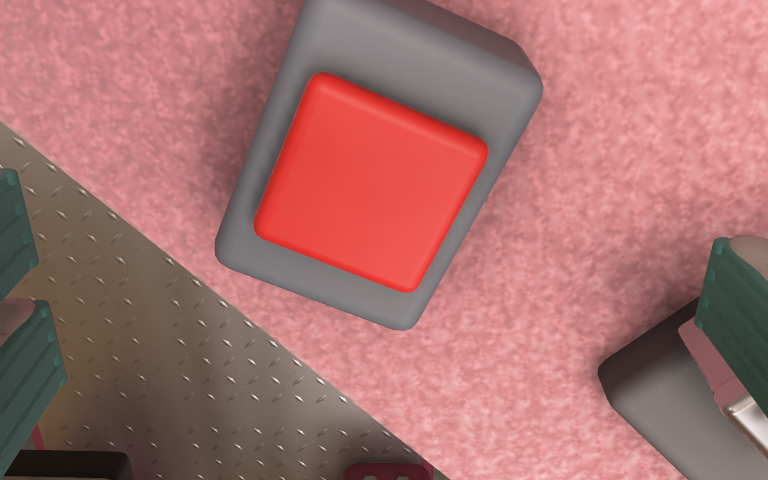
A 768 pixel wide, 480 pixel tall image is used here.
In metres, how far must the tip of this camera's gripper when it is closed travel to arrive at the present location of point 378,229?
0.043

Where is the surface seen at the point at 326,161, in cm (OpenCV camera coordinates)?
(-1.3, -1.8, 16.6)

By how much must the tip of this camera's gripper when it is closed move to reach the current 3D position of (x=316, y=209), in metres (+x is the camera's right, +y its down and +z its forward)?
(-0.015, -0.015, 0.039)

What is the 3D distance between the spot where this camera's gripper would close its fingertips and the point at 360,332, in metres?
0.109

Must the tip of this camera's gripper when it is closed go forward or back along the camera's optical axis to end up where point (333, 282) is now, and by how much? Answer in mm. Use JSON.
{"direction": "forward", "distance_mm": 58}

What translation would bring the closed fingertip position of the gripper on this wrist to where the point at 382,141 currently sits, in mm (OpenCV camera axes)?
(1, -30, 31)

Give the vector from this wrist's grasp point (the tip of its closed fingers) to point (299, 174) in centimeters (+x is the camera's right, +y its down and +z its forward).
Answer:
(-1.8, -2.2, 3.5)

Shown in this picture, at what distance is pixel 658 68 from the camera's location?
0.646 feet

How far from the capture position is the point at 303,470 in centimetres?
97.2

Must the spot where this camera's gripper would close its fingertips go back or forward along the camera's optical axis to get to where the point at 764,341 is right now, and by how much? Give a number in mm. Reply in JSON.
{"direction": "back", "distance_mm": 19}

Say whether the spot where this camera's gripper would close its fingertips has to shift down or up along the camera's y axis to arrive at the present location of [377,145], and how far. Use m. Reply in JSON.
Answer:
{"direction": "up", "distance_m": 0.029}

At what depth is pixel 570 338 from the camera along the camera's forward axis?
0.239m

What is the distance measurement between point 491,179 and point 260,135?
5.7 centimetres

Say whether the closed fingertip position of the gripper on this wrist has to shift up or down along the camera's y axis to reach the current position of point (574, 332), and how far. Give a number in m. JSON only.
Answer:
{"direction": "down", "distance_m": 0.023}

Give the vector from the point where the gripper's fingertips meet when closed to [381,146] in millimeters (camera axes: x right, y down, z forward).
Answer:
(1, -29, 32)

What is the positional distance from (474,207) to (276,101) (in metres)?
0.055

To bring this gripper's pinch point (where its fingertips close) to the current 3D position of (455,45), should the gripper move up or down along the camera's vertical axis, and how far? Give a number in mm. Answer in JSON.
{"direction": "up", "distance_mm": 51}

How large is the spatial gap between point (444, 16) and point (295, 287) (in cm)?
7.9

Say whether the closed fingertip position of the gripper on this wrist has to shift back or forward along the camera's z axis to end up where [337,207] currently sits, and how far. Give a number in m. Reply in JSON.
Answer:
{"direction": "forward", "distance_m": 0.039}

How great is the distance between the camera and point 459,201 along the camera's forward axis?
17.1 cm
